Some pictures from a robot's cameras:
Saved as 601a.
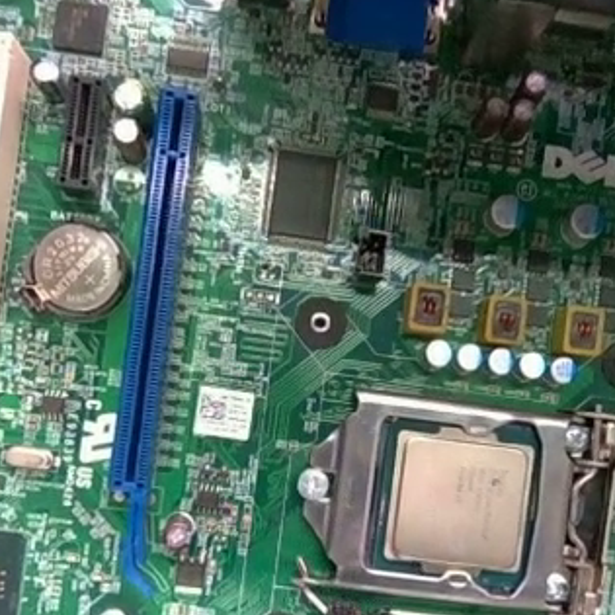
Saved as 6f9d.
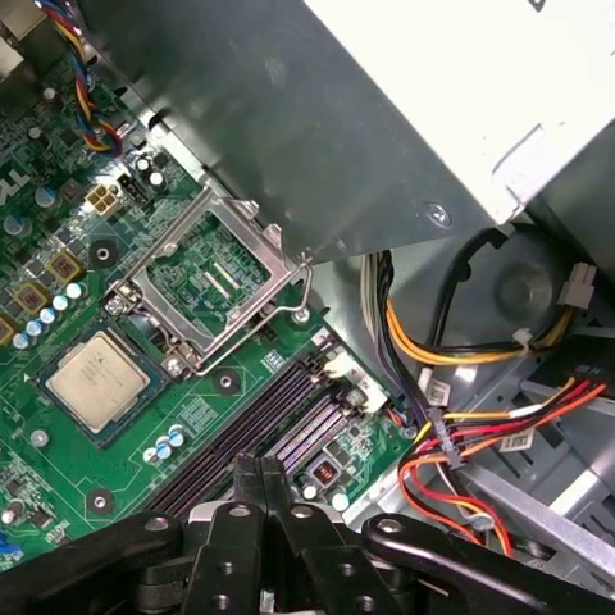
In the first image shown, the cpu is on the right.
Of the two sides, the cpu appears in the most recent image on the left.
